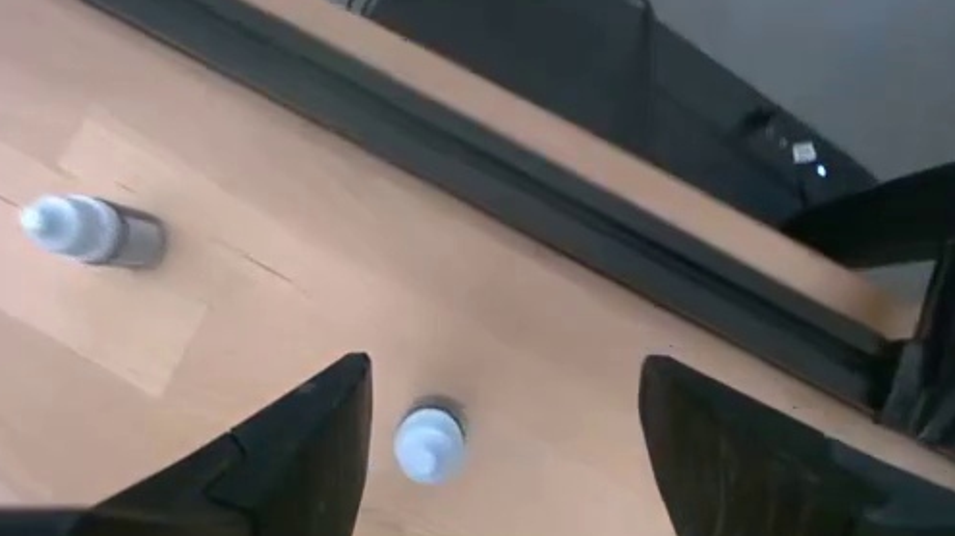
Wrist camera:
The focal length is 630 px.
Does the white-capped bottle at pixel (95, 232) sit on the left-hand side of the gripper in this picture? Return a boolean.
true
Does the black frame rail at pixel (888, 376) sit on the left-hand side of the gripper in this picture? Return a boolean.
false
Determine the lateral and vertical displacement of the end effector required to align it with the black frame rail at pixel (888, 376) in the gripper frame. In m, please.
Shift 0.11 metres to the right and 0.03 metres down.
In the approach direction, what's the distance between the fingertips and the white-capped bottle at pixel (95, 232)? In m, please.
That'd be 0.06 metres.
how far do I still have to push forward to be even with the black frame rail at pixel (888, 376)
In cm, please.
Still 6 centimetres.
